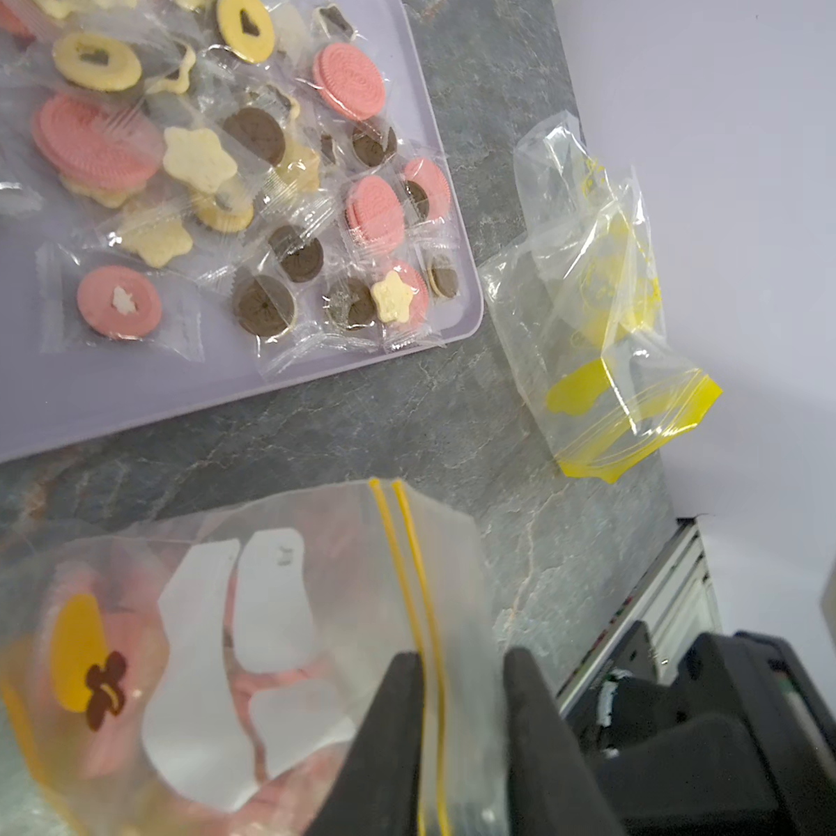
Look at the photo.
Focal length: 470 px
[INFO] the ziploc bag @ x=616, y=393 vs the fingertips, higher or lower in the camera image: Higher.
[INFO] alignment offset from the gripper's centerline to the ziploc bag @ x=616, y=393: Right: 12.9 cm, down: 6.7 cm.
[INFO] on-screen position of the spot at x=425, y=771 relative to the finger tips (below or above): Below.
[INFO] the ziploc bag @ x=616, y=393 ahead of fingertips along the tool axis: 27.4 cm.
